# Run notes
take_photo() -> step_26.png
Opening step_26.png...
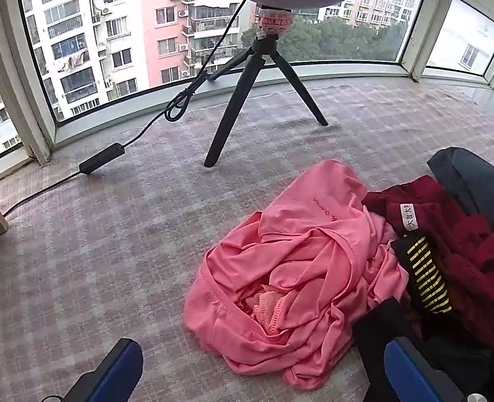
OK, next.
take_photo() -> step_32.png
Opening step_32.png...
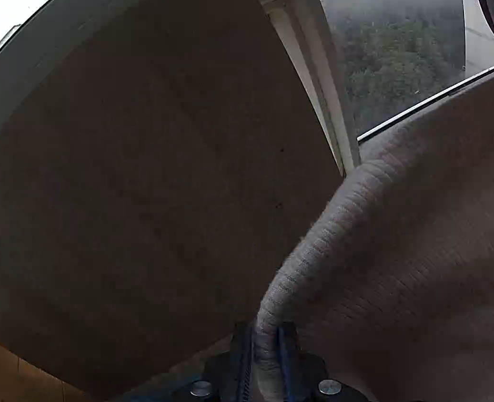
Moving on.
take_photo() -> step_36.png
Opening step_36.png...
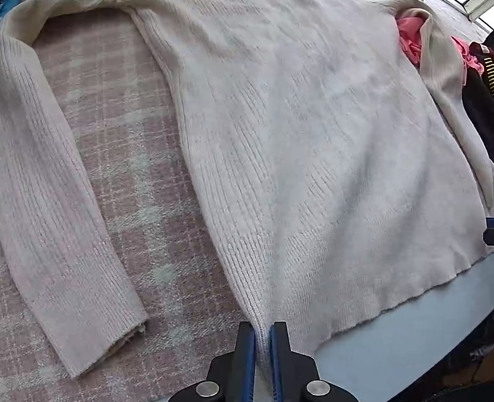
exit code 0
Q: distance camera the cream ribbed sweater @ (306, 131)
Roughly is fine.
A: ~9 inches.
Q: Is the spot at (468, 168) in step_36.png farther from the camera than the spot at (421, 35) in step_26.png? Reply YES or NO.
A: NO.
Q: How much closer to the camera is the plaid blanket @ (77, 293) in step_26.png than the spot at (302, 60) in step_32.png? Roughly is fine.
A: 3 inches.
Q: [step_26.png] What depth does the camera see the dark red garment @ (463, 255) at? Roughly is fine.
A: ~9 inches.
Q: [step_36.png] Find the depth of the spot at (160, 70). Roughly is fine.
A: ~9 inches.
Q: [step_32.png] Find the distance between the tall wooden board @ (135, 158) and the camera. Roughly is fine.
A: ~11 inches.
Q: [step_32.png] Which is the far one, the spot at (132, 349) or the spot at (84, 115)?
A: The spot at (132, 349).
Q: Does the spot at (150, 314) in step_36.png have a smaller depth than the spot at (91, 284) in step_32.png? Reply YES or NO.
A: YES.
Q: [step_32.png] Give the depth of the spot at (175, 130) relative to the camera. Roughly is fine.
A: ~11 inches.
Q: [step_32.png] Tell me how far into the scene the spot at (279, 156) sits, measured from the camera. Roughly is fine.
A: ~13 inches.
